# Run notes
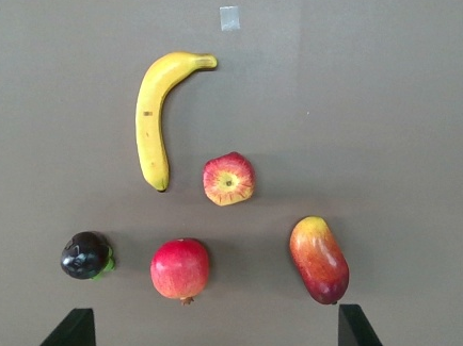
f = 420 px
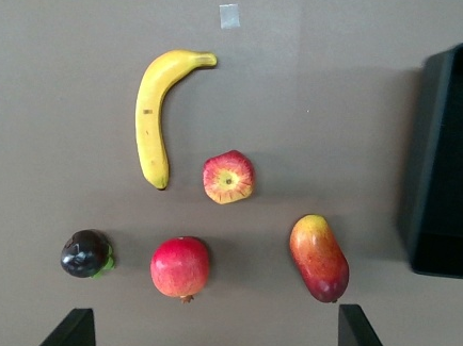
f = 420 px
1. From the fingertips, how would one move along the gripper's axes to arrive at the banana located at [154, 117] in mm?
106 millimeters to the left / 84 millimeters up / 370 millimeters forward
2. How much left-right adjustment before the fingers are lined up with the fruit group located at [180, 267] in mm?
72 millimeters to the left
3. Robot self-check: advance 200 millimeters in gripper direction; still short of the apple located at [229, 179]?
yes
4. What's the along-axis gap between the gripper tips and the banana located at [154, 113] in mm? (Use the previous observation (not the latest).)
370 millimeters
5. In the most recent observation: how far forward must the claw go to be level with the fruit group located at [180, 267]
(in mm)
350 millimeters
